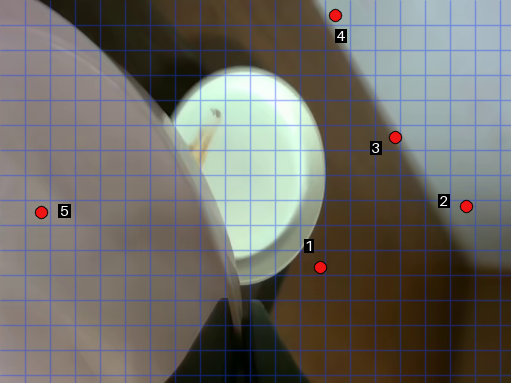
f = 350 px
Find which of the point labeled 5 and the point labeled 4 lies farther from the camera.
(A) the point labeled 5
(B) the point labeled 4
(B) the point labeled 4

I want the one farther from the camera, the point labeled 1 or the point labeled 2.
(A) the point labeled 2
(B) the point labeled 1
(A) the point labeled 2

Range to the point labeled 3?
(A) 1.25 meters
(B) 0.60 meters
(B) 0.60 meters

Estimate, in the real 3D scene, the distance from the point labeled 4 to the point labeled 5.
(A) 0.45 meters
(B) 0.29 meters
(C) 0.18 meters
(A) 0.45 meters

